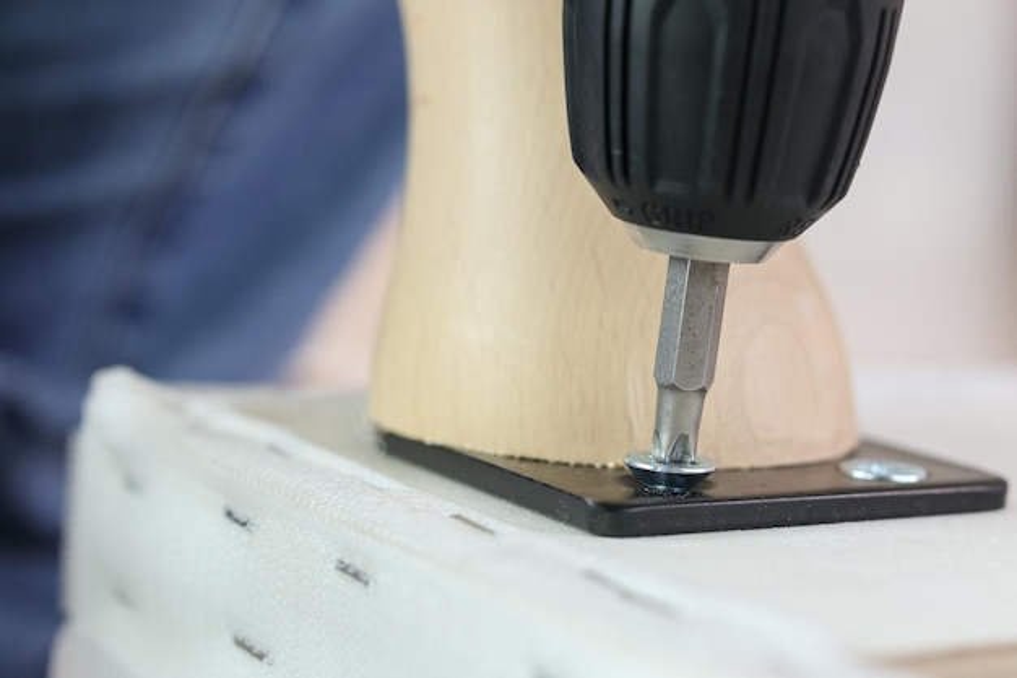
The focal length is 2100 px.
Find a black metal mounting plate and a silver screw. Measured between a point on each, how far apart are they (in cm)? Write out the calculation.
Black metal mounting plate: at (714, 496), depth ≈ 23.3 cm
Silver screw: at (882, 470), depth ≈ 25.3 cm
Offset across the image ≈ 2.2 cm
Depth offset = 25.3 - 23.3 = 2.0 cm
Total distance = √(offset across the image² + depth offset²) = √(2.2² + 2.0²) = 3.0 cm
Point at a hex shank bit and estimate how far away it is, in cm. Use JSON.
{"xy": [684, 373], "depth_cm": 23.1}
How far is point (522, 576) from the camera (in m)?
0.20
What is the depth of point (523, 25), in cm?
25.4
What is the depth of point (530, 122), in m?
0.26
